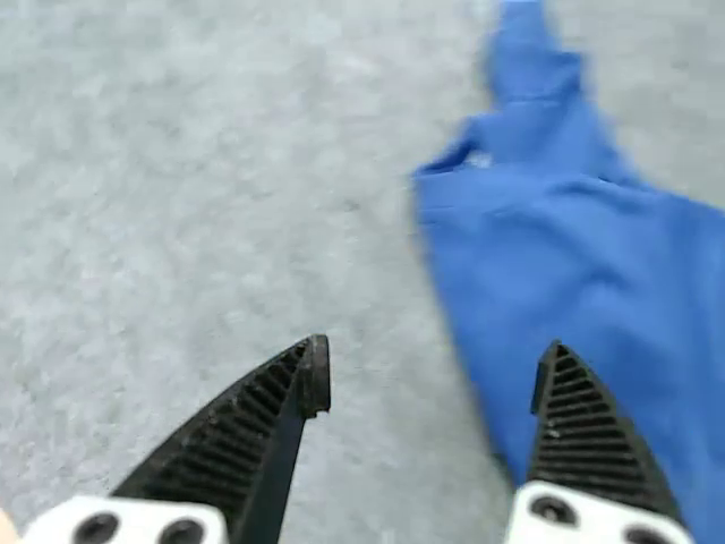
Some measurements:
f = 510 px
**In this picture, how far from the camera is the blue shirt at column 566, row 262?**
Estimated at 24.8 centimeters.

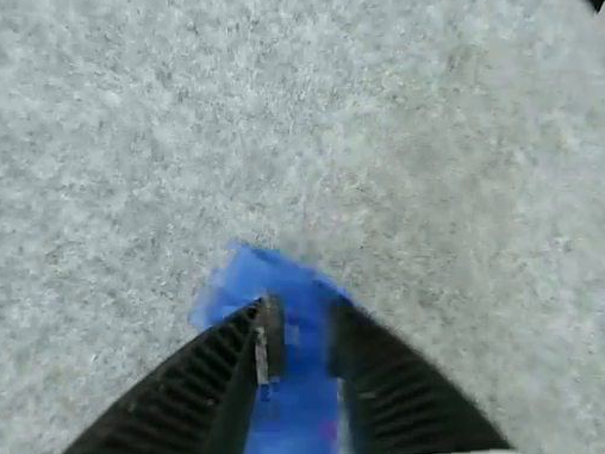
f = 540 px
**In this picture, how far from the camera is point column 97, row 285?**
Estimated at 18.0 centimeters.

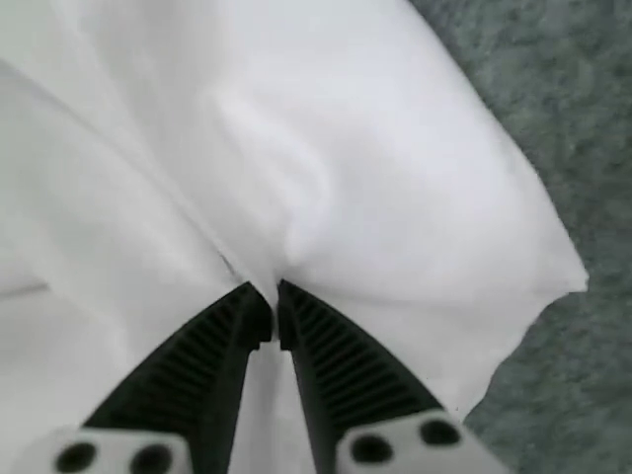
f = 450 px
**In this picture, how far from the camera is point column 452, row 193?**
Estimated at 12.4 centimeters.

